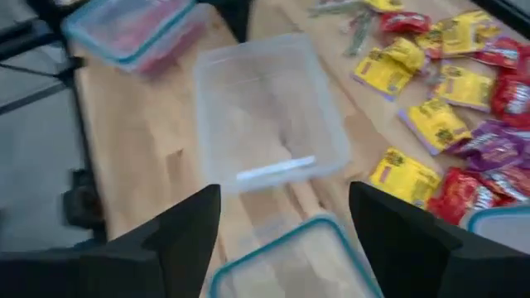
**what depth is the blue-rimmed container at [289, 257] at
Give it in centimetres. Digits only.**
32.5

**wrist view, how much up or down to line the jaws with the blue-rimmed container at [289, 257], in centimetres? Digits only. Positive means down.**
18.1

